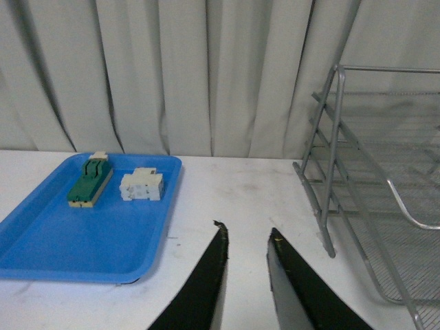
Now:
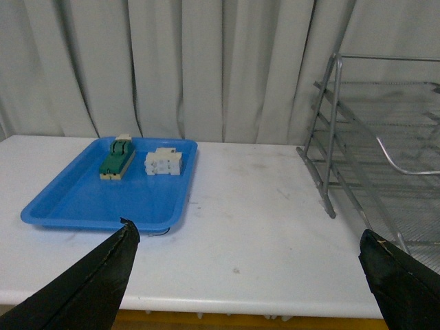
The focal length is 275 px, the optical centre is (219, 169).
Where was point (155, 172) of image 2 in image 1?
[132, 198]
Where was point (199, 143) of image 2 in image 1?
[184, 159]
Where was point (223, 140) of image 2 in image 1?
[212, 154]
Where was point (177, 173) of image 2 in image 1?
[157, 198]
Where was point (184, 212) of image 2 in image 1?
[161, 250]
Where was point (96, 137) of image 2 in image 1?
[72, 152]
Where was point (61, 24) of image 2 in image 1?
[19, 27]
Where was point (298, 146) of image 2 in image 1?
[294, 161]
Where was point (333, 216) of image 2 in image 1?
[333, 255]
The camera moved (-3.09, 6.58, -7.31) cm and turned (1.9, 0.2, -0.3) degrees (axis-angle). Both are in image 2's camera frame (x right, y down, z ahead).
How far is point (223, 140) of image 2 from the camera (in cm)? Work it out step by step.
Match in image 1: (212, 154)
Lens distortion: small
Without the rotation = (212, 154) rotated by (-1.9, -0.2, 0.3) degrees = (211, 163)
Shift in y = 163 - 140 = 23 px
Pixels from centre = 163 - 169 = -6 px
Depth = (focal length * move down - pixels from centre * move ahead) / shift = (275 * 6.58 - (-6) * (-7.31)) / 23 = (1809.5 - 43.86) / 23 = 1765.64 / 23 = 76.8 cm
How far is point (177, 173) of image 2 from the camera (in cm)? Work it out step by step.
Match in image 1: (157, 198)
Lens distortion: small
Without the rotation = (157, 198) rotated by (-1.9, -0.2, 0.3) degrees = (156, 207)
Shift in y = 207 - 173 = 34 px
Pixels from centre = 207 - 169 = 38 px
Depth = (focal length * move down - pixels from centre * move ahead) / shift = (275 * 6.58 - 38 * (-7.31)) / 34 = (1809.5 - (-277.78)) / 34 = 2087.28 / 34 = 61.4 cm
